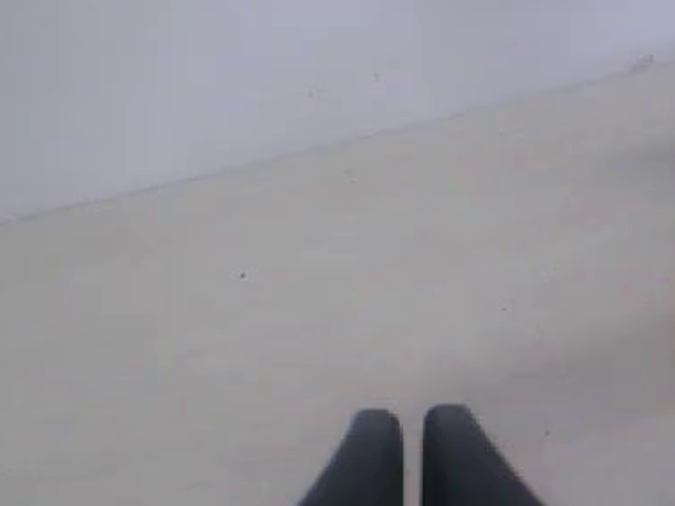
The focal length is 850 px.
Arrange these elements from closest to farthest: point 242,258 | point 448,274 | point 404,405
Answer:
1. point 404,405
2. point 448,274
3. point 242,258

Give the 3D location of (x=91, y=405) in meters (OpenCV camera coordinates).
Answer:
(-0.125, 0.078, 0.447)

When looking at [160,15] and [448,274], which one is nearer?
[448,274]

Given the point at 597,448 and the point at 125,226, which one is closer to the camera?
the point at 597,448

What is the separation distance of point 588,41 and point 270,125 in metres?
0.266

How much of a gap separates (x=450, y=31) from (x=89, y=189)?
30.2 cm

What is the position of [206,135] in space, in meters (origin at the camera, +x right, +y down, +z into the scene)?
(-0.099, -0.090, 0.669)

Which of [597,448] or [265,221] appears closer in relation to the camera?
[597,448]

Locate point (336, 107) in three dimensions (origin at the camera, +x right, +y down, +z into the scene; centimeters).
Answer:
(0.0, -11.4, 67.6)

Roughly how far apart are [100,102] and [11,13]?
80 millimetres

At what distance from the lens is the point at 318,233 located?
1.839 ft

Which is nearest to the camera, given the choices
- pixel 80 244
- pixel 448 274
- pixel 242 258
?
pixel 448 274

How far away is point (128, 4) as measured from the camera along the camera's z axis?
24.03 inches

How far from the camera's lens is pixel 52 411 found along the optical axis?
44.8 cm

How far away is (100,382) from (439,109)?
0.361m

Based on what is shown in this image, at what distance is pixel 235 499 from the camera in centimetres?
37.3

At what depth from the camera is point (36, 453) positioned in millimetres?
423

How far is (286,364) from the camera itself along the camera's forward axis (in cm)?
44.6

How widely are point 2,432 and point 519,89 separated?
0.464 meters

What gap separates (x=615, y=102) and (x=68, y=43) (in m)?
0.404

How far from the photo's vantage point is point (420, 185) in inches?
23.37

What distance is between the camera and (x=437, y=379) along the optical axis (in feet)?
1.362

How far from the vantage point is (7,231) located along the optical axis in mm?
637
